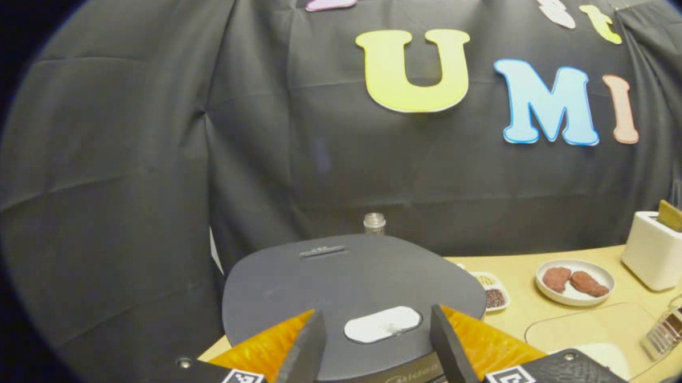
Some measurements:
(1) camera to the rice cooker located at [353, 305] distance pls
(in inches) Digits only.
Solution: 7
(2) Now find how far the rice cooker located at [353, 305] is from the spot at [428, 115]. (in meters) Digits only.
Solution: 0.64
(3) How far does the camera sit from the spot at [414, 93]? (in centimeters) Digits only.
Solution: 66
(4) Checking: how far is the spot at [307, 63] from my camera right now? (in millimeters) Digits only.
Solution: 737
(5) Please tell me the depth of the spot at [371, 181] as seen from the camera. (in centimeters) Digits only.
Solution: 73
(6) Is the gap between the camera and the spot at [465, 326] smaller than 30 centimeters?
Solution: Yes.
